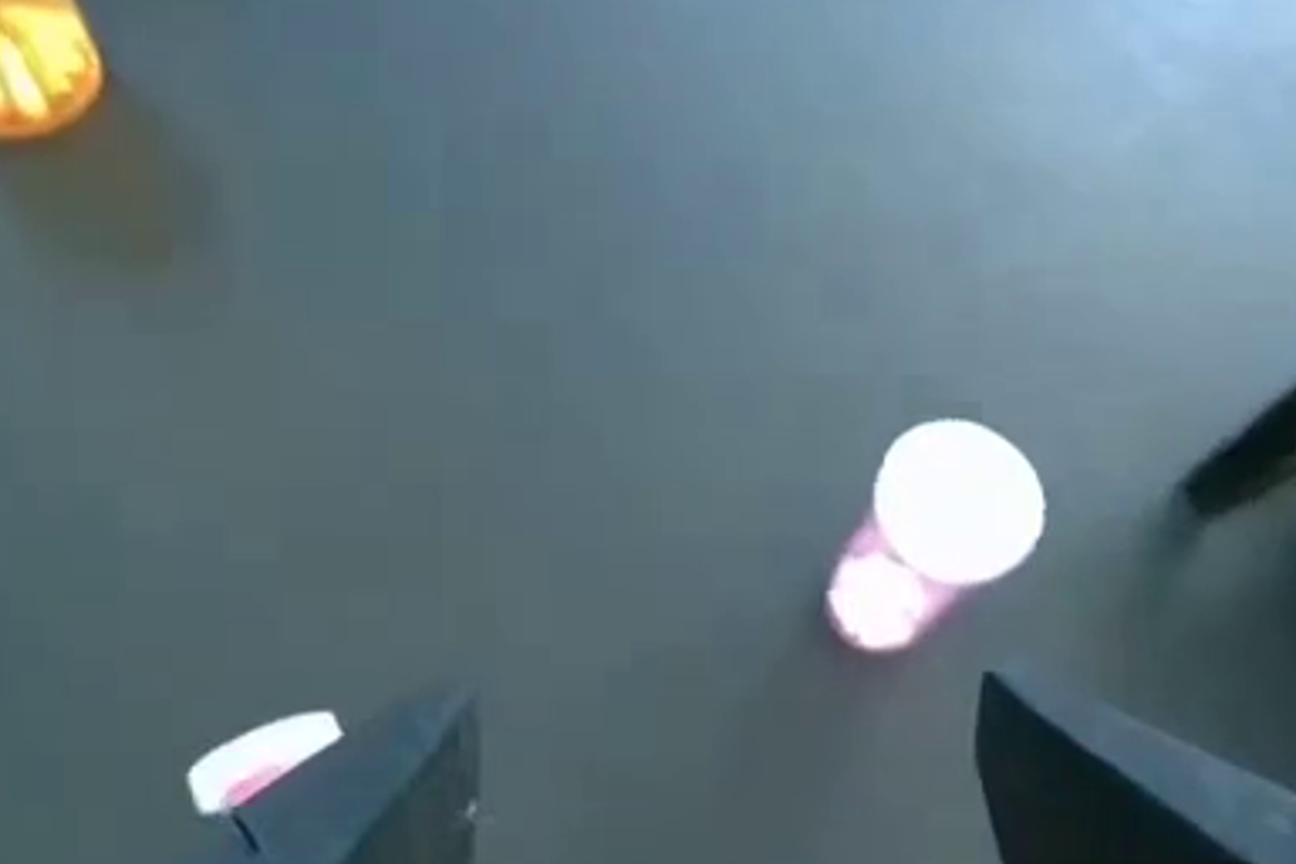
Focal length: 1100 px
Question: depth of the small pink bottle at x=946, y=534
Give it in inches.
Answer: 7.1 inches, roughly.

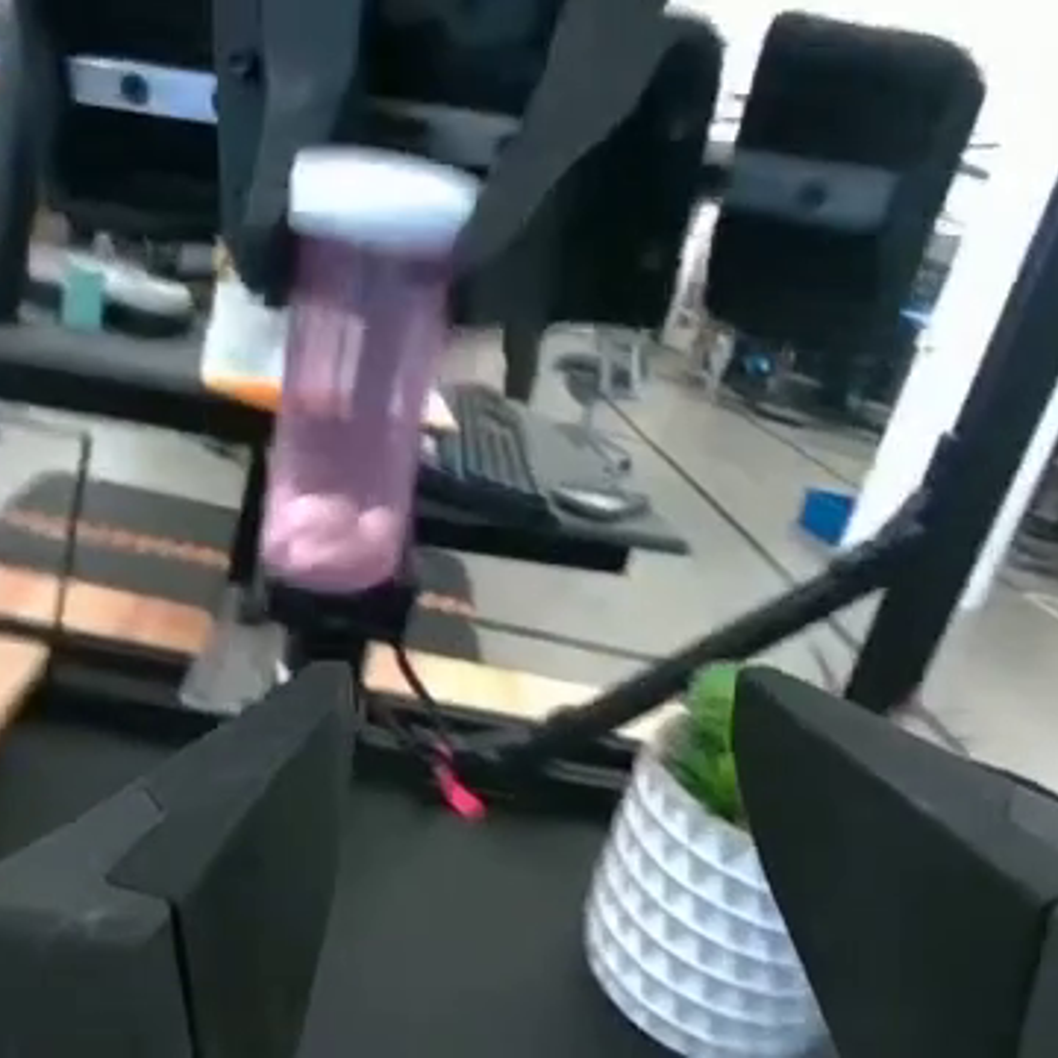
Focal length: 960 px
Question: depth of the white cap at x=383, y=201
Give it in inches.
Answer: 5.0 inches, roughly.

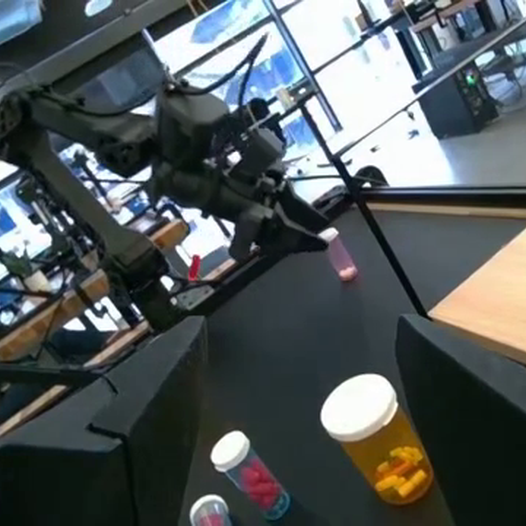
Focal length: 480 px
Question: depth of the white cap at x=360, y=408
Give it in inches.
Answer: 10.3 inches, roughly.

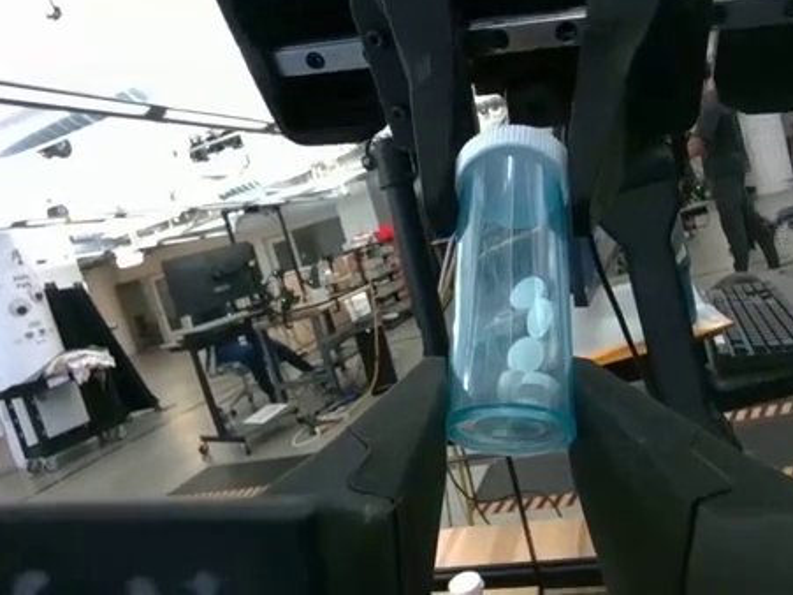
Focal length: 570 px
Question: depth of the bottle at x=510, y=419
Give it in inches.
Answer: 3.5 inches, roughly.

